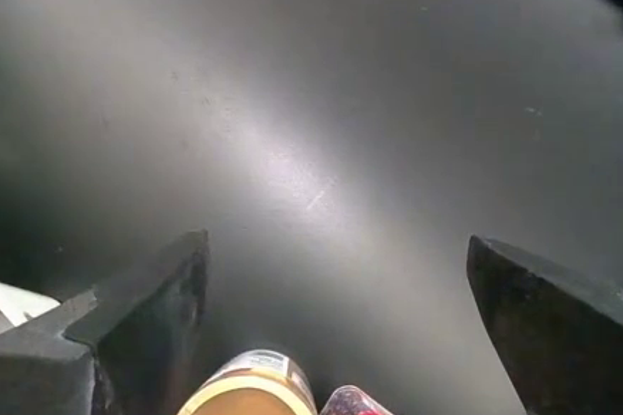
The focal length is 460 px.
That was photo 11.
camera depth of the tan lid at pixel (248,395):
168 mm
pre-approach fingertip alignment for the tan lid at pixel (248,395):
left: 31 mm, down: 80 mm
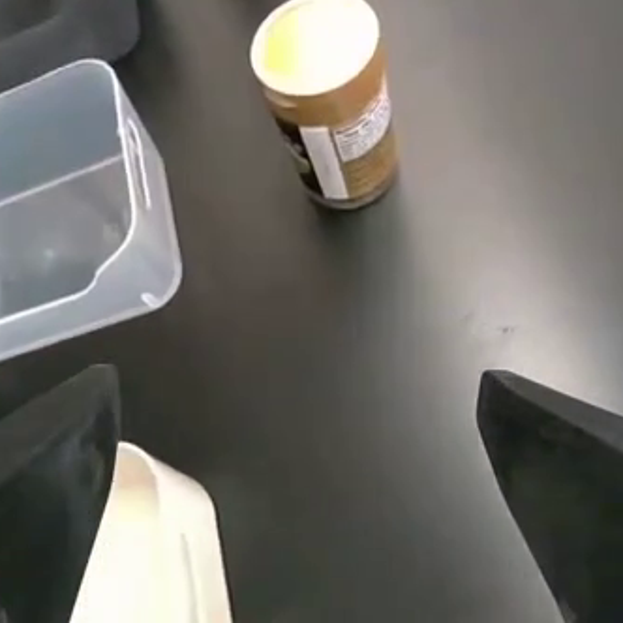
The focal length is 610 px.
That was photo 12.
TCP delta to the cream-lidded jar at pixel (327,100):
right: 25 mm, up: 39 mm, forward: 188 mm
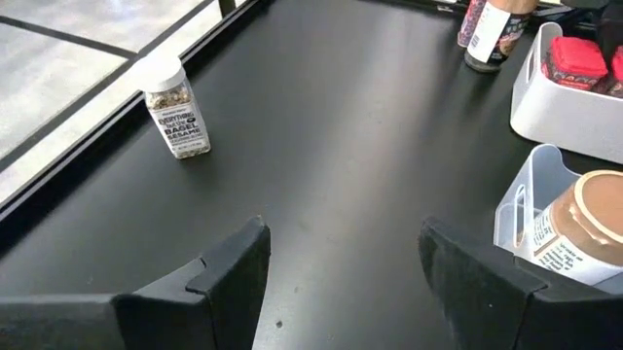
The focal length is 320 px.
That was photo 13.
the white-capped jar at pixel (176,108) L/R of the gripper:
left
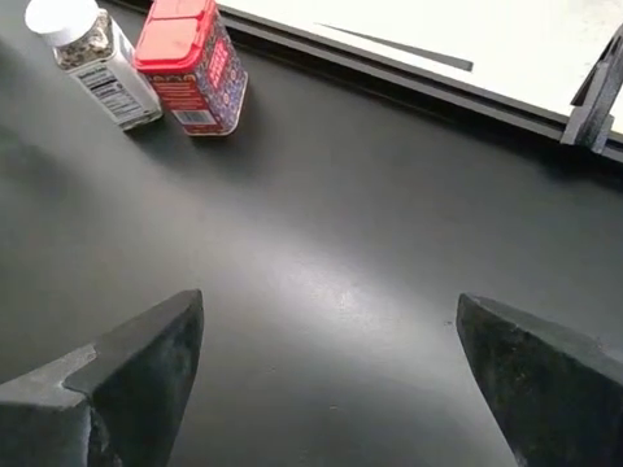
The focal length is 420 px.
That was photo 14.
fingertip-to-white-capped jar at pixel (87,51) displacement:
left: 157 mm, up: 75 mm, forward: 225 mm
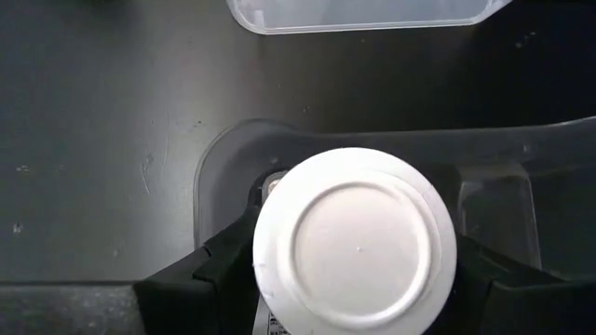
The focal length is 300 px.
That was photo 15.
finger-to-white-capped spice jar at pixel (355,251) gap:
44 mm
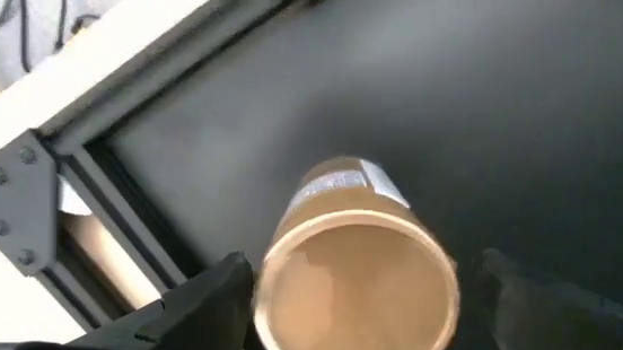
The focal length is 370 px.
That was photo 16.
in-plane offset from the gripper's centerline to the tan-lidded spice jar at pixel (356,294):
left: 2 mm, down: 8 mm
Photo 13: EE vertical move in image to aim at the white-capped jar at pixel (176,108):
up
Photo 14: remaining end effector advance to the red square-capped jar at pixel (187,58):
202 mm
